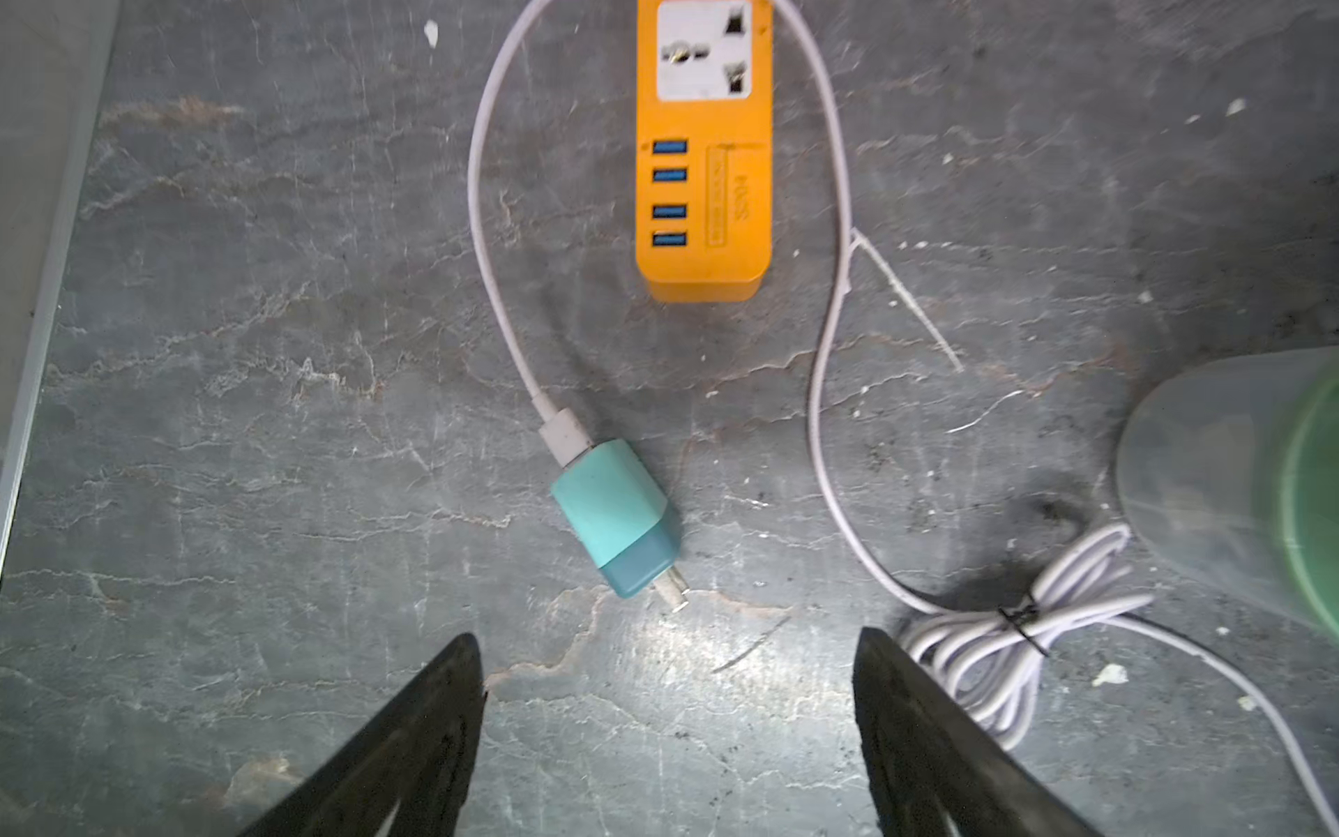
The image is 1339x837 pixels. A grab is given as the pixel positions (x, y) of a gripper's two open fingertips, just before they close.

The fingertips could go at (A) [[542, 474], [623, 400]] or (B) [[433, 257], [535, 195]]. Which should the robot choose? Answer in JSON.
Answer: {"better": "A", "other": "off_balance"}

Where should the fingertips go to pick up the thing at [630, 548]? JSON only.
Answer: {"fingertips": [[547, 494], [649, 415]]}

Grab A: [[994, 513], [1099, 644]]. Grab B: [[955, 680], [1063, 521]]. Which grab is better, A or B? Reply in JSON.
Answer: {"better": "A", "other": "too_narrow"}

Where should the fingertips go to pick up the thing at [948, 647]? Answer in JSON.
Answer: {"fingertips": [[960, 516], [1060, 687]]}

